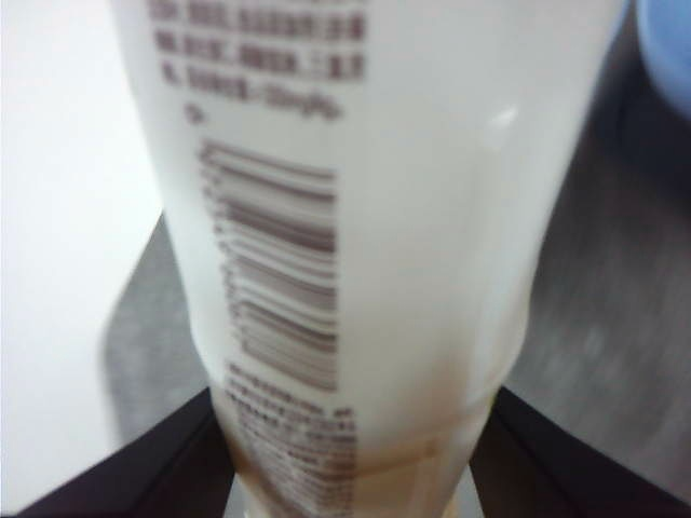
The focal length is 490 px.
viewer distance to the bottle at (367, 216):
8.3 centimetres.
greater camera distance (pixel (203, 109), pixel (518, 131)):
Pixel (518, 131).
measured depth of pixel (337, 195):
8.1 centimetres.
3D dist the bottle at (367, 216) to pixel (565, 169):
21.2 centimetres.
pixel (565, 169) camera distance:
26.0 centimetres.
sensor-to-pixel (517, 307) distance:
24.5 centimetres.
